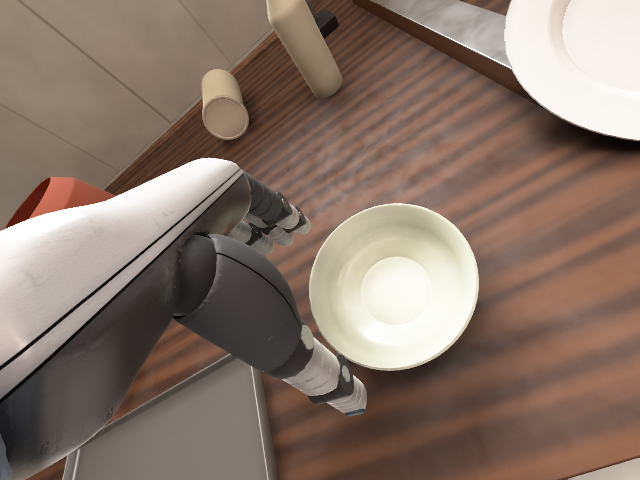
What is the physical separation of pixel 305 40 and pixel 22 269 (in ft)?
1.719

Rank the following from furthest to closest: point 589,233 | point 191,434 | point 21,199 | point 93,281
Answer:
point 21,199, point 191,434, point 589,233, point 93,281

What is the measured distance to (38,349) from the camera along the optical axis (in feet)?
0.180

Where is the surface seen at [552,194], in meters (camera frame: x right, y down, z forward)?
(0.237, -0.046, 0.269)

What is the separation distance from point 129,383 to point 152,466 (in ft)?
1.468

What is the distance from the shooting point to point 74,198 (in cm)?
54.9

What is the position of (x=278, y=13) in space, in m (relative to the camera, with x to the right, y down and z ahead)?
(-0.066, -0.358, 0.419)

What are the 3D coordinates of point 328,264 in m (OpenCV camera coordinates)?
(0.010, 0.030, 0.324)

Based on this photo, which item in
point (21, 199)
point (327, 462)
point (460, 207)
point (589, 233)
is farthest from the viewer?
point (21, 199)

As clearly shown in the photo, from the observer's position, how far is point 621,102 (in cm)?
24.8

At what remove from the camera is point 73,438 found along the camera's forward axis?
6.3cm

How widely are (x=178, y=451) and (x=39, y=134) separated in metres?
1.004

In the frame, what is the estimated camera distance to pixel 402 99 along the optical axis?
43.4 cm

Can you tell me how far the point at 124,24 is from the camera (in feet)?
2.257

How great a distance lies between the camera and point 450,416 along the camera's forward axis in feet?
0.779

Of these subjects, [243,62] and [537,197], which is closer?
[537,197]

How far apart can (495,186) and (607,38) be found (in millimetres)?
172

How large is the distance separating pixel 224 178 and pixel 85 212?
0.068 meters

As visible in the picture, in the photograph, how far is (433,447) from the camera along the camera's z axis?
0.234m

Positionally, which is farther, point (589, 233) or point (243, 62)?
point (243, 62)

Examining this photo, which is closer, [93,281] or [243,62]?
[93,281]

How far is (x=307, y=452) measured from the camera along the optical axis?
28.4 centimetres

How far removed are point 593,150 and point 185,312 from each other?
38.6 cm
